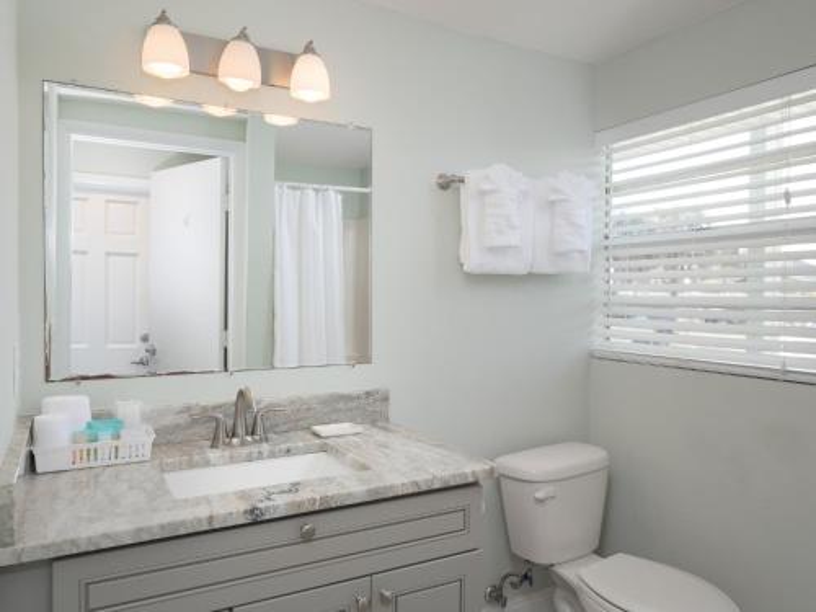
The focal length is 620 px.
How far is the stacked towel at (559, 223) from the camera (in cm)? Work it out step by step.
Opposite edges: (564, 172), (562, 274)
Physical span: about 40.0 cm
Apparent span = sqrt((564 - 562)^2 + (274 - 172)^2) = 102 px
Distance = focal length * physical span / apparent span = 620 * 40.0 / 102 = 243.1 cm
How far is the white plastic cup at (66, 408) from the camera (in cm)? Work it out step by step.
Opposite edges: (41, 412), (91, 412)
Physical span: about 13.1 cm
Apparent span = 91 - 41 = 50 px
Distance = focal length * physical span / apparent span = 620 * 13.1 / 50 = 162.4 cm
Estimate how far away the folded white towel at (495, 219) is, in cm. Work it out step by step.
Opposite edges: (497, 164), (497, 274)
Physical span: about 40.7 cm
Apparent span = 274 - 164 = 110 px
Distance = focal length * physical span / apparent span = 620 * 40.7 / 110 = 229.4 cm
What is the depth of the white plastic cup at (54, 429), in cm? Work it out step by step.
Opposite edges: (32, 431), (72, 431)
Physical span: about 9.8 cm
Apparent span = 72 - 32 = 40 px
Distance = focal length * physical span / apparent span = 620 * 9.8 / 40 = 151.9 cm
